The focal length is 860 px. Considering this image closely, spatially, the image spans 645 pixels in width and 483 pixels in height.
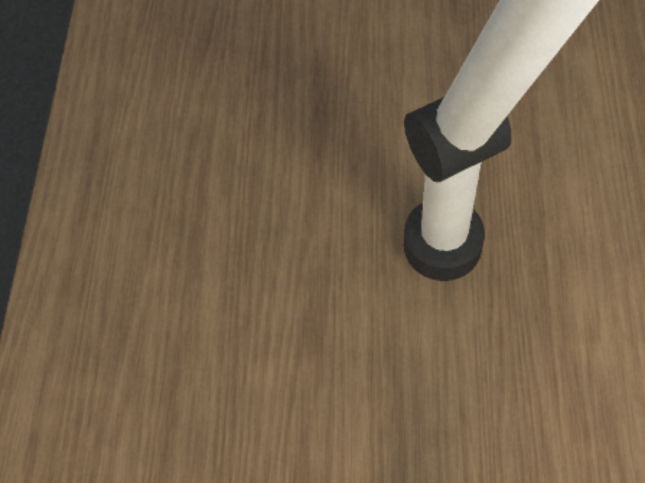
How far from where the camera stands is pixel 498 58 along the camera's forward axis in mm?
479

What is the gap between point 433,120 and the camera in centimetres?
61.5

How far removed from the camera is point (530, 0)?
41.8cm

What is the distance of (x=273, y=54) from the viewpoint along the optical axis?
3.049 feet

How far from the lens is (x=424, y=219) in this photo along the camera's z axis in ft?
2.44

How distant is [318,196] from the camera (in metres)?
0.84

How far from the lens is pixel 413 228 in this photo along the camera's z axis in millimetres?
779

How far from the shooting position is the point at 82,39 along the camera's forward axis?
0.95 meters
